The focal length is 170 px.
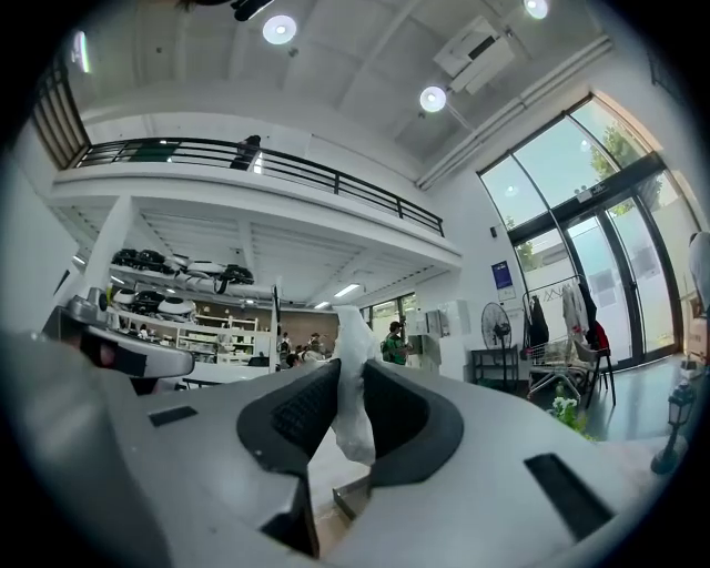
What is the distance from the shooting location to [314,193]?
74.06 inches

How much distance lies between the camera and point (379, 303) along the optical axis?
585.4 cm

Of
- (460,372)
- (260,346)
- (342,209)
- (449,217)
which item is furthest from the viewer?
(260,346)

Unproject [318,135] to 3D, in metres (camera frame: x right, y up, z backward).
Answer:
(-0.747, 3.004, -2.802)

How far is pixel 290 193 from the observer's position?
1.755 metres

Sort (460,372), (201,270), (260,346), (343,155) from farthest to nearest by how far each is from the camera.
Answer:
(260,346), (343,155), (460,372), (201,270)

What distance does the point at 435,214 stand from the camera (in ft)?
12.851

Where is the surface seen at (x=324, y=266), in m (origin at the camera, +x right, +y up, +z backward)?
(-0.692, 0.326, -3.747)

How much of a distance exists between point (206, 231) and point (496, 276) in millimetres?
5119

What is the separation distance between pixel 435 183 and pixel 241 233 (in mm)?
4710

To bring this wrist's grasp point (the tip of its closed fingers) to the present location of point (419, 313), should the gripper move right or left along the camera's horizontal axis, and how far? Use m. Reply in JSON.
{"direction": "right", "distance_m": 1.418}

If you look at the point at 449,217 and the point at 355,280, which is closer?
the point at 449,217

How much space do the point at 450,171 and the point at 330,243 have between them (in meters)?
3.452

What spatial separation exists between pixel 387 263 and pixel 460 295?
1708 millimetres

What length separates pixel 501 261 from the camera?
2.497 meters

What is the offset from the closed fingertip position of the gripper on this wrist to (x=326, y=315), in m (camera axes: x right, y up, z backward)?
(-1.137, -1.331, -6.527)

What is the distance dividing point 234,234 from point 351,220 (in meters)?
1.959

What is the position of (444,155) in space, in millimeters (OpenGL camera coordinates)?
(2313, 3259, -3476)

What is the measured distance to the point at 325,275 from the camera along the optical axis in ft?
14.035

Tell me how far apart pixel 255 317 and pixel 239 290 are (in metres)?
5.115

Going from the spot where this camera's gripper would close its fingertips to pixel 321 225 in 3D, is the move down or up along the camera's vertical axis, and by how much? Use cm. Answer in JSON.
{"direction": "up", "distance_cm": 71.9}

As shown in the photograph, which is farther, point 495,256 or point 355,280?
point 355,280

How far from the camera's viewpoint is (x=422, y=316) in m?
3.417

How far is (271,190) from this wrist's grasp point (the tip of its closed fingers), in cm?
213.2

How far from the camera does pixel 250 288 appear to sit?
145.9 centimetres

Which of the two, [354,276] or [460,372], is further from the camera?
[354,276]

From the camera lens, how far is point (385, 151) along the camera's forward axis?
3529mm
